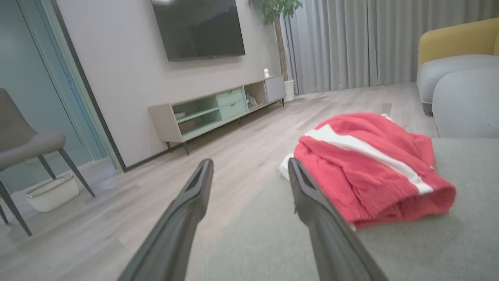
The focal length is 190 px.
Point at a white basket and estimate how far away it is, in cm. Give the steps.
Position in the image: (52, 193)
Endpoints: (48, 181), (58, 207)
Span in pixels = √((58 − 48)² + (207 − 181)²) = 28 px
Physical span ≈ 20.3 cm
Depth = focal length × physical span / span in pixels = 190 × 20.3 / 28 = 137.8 cm
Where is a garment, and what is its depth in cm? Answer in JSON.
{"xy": [370, 168], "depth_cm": 23.8}
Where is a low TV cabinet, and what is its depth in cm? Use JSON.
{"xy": [218, 111], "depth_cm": 209.4}
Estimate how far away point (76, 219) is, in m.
1.17
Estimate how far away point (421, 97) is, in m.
1.50
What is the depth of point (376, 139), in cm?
26.0
